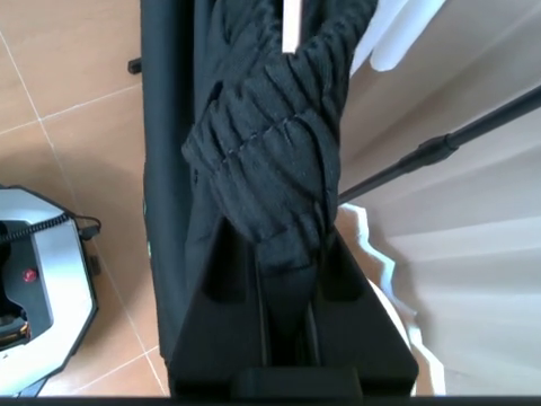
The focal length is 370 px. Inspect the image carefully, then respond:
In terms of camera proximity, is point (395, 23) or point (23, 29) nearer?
point (395, 23)

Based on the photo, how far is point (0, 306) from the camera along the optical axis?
2.670ft

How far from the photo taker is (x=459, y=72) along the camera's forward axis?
0.769 meters

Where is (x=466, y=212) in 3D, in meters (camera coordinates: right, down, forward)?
(0.456, 0.022, 0.888)

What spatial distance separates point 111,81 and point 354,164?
87.7cm

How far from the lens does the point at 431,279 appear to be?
3.519ft

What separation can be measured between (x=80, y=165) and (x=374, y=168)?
919 millimetres

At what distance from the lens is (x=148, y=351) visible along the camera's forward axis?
1058mm

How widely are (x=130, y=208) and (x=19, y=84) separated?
0.549m

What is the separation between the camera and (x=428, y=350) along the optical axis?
1.197 metres

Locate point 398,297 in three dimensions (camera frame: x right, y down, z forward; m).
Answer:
(0.421, 0.311, 1.240)

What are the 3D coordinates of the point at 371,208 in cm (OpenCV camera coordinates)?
(32.4, 1.6, 121.0)

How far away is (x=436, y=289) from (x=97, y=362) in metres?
0.989

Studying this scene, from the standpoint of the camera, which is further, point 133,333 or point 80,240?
point 133,333

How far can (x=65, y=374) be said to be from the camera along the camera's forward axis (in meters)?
0.975

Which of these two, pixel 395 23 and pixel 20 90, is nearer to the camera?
pixel 395 23

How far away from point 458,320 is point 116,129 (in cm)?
118.9

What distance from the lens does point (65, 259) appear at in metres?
0.833

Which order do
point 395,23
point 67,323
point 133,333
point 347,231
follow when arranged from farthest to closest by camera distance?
point 347,231 > point 133,333 > point 67,323 > point 395,23

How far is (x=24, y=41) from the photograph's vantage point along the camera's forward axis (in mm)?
1163

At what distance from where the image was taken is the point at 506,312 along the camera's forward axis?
2.890 ft

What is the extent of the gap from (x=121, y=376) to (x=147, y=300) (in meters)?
0.221

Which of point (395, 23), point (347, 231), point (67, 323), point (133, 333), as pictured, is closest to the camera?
point (395, 23)
